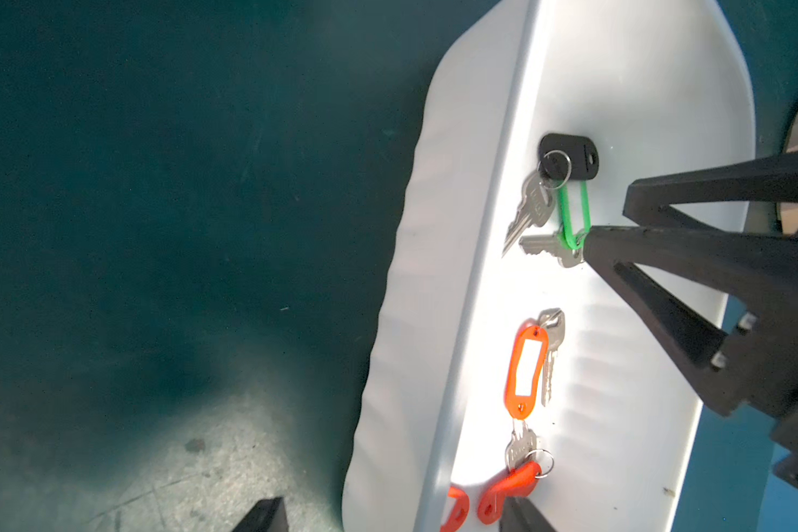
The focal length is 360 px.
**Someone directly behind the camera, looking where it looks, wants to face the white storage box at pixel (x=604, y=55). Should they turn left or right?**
right

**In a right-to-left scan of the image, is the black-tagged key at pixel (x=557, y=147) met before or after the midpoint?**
before

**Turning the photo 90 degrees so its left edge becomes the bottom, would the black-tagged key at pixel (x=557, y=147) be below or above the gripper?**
above

